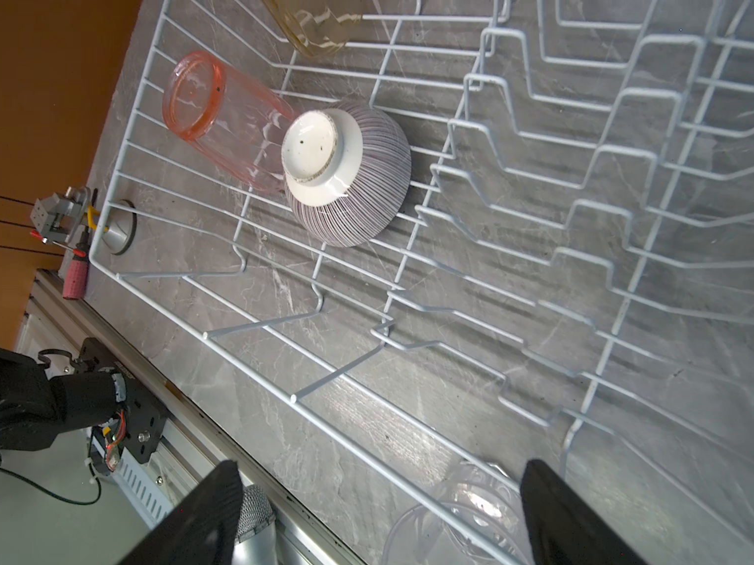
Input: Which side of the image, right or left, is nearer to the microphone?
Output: left
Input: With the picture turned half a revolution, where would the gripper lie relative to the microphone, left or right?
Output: left
